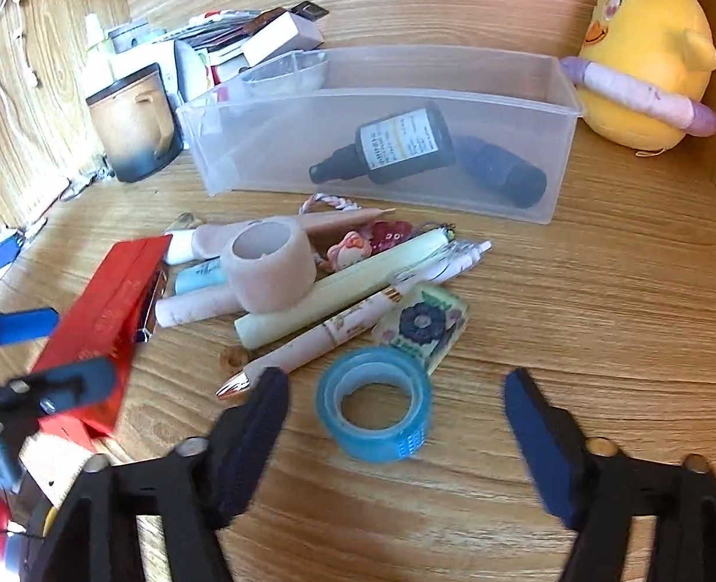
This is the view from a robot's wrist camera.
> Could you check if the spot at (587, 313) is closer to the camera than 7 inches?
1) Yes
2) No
1)
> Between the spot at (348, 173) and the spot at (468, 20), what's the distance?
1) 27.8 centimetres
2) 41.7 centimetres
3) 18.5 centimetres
1)
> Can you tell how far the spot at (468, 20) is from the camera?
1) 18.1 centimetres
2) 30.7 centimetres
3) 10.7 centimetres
2)
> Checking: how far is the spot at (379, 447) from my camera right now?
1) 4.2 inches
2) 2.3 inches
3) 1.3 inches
1)
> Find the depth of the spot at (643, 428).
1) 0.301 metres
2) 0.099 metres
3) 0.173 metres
2)
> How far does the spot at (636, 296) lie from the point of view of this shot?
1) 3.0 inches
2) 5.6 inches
2)
